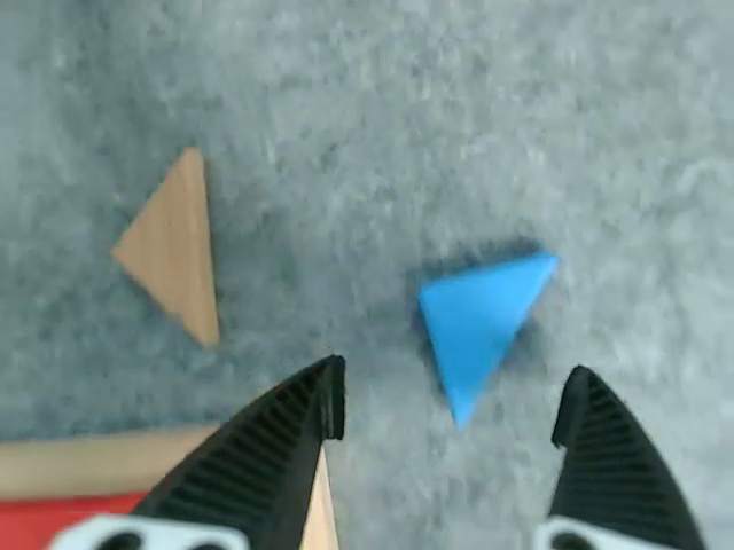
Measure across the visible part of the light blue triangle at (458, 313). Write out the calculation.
True span ≈ 2.5 cm
Edge pixels: (419, 291), (511, 343)
Apparent span = √((511 - 419)² + (343 - 291)²) = 106 px
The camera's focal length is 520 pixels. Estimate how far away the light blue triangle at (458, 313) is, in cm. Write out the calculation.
Depth = focal length · true span / apparent span = 520 · 2.5 / 106 = 12.3 cm
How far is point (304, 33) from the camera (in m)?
0.133
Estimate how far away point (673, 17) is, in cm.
12.1
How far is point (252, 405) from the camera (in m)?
0.101
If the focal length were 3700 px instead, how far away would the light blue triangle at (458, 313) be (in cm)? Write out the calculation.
Depth = focal length · true span / apparent span = 3700 · 2.5 / 106 = 87.3 cm
